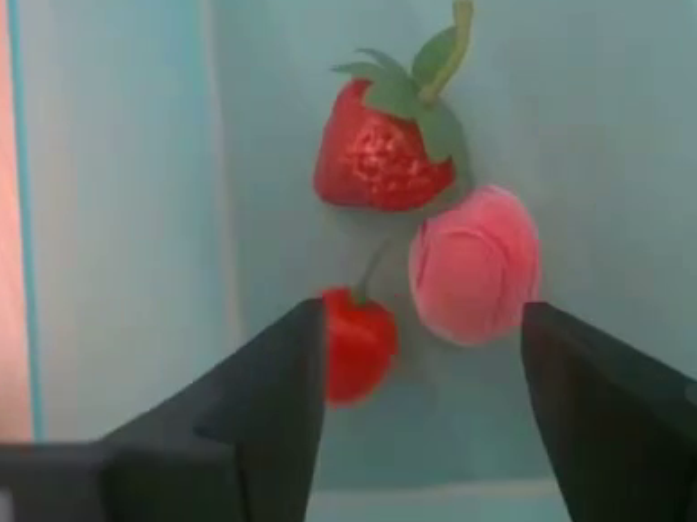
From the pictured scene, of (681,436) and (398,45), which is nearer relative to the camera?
(681,436)

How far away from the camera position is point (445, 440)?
142 millimetres

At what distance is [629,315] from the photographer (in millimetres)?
135

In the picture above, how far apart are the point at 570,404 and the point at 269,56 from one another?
11.3cm

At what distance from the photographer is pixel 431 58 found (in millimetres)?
135

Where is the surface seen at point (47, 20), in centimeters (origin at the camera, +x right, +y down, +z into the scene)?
(-8.4, -6.7, 16.1)

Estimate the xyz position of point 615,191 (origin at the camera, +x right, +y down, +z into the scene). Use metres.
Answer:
(0.064, -0.017, 0.137)

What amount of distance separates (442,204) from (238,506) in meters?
0.093

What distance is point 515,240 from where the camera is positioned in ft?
0.404

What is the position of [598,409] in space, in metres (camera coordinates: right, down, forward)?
(0.033, 0.019, 0.075)

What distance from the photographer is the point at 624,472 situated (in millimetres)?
70

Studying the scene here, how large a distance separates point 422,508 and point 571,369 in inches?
2.98

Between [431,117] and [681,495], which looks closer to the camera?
[681,495]

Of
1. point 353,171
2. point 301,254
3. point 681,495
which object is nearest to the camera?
point 681,495

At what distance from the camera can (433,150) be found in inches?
4.93

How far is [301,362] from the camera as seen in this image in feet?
0.310

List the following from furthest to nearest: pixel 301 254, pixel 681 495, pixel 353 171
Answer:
pixel 301 254 → pixel 353 171 → pixel 681 495

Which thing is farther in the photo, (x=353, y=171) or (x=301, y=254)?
(x=301, y=254)

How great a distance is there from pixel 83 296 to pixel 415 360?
0.291 feet

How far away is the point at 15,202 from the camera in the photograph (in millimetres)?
160

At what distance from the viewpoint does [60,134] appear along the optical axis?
159 millimetres

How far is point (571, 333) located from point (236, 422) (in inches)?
2.15

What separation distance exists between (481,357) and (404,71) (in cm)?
7.3
